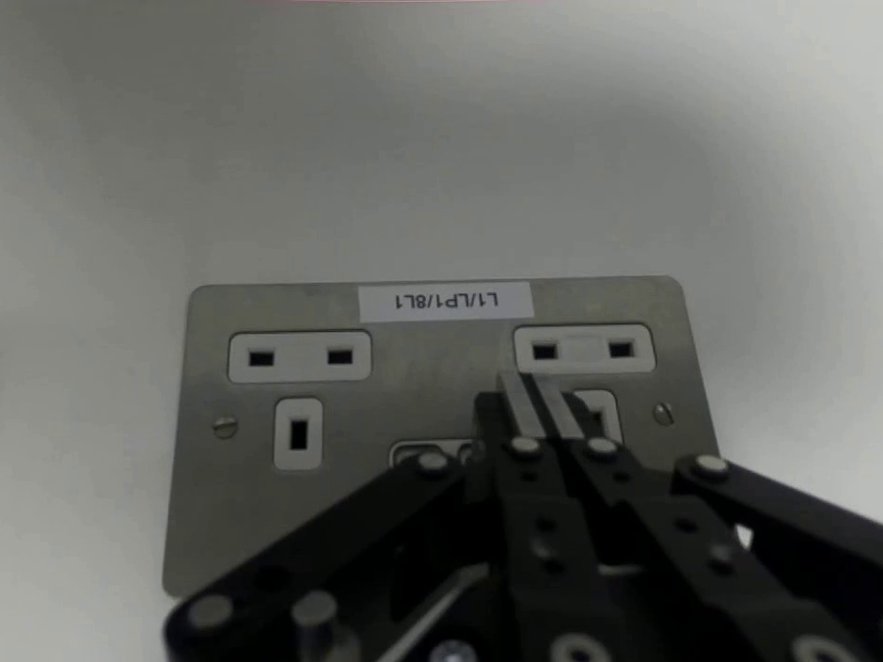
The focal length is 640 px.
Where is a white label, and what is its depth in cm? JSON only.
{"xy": [448, 302], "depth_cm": 19.1}
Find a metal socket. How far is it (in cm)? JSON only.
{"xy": [433, 377], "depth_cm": 18.2}
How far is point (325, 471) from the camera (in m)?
0.171
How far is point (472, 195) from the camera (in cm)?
20.5
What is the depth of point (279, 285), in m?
0.191
